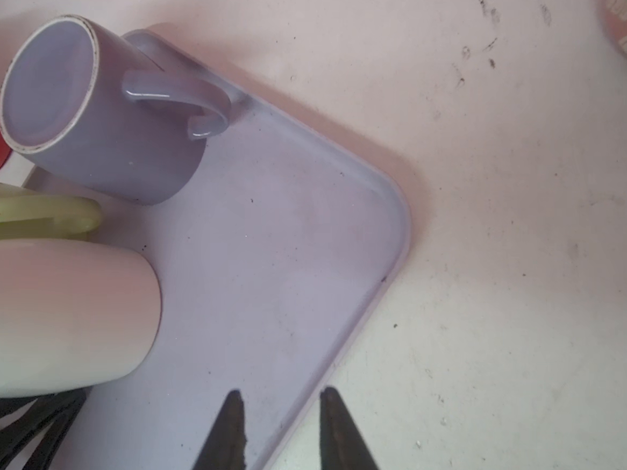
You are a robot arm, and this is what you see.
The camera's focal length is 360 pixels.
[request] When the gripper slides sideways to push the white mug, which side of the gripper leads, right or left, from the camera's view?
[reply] left
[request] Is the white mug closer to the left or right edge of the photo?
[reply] left
